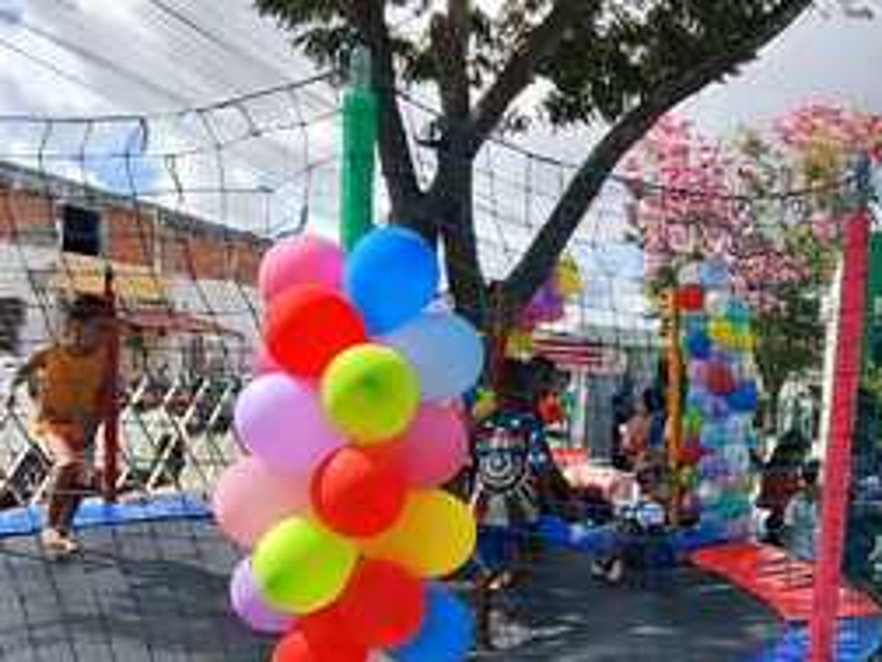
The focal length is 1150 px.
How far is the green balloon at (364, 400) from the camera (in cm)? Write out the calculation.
Edges: (368, 342), (368, 445)
Real span: about 15.7 cm
Span in the image = 445 - 342 = 103 px
Distance = focal length * real span / span in the image = 1150 * 15.7 / 103 = 175.3 cm
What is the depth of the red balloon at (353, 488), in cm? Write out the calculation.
Edges: (310, 494), (408, 494)
Real span: about 15.3 cm
Span in the image = 408 - 310 = 98 px
Distance = focal length * real span / span in the image = 1150 * 15.3 / 98 = 179.5 cm
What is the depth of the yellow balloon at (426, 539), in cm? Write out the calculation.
Edges: (362, 546), (476, 546)
Real span: about 18.7 cm
Span in the image = 476 - 362 = 114 px
Distance = focal length * real span / span in the image = 1150 * 18.7 / 114 = 188.6 cm
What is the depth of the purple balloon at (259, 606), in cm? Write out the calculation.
Edges: (235, 565), (283, 632)
Real span: about 13.9 cm
Span in the image = sqrt((283 - 235)^2 + (632 - 565)^2) = 82 px
Distance = focal length * real span / span in the image = 1150 * 13.9 / 82 = 194.9 cm
